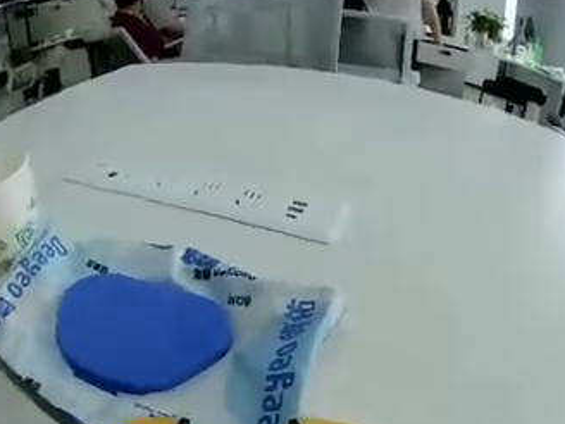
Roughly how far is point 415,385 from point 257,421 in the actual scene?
~9.6 cm
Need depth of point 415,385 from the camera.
Maybe 18.0 cm.
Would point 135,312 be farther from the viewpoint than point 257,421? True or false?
True.
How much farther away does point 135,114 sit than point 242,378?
Approximately 38.6 cm.
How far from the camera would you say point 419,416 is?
Maybe 16.4 cm.
